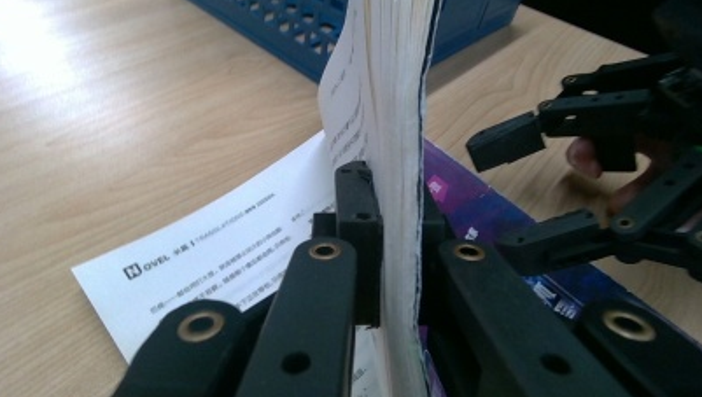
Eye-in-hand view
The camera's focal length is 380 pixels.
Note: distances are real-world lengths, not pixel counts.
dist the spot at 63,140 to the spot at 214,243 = 121 mm
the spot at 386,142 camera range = 83 mm
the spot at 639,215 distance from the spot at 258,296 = 160 mm
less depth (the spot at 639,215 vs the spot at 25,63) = The spot at 639,215
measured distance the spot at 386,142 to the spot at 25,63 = 307 mm
